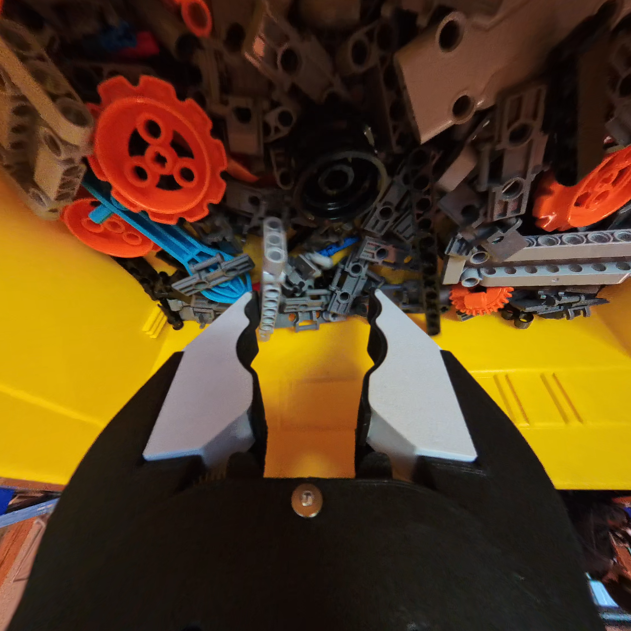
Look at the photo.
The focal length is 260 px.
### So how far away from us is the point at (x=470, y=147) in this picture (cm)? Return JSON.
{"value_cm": 8.5}

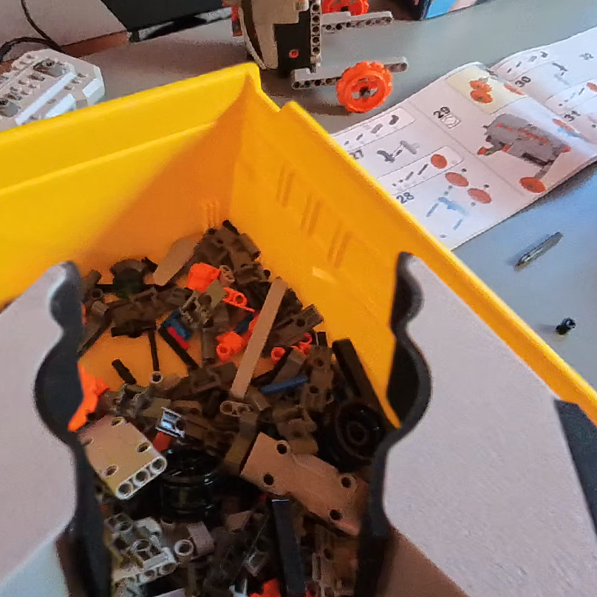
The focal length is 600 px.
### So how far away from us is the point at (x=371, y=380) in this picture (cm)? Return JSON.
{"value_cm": 30.3}

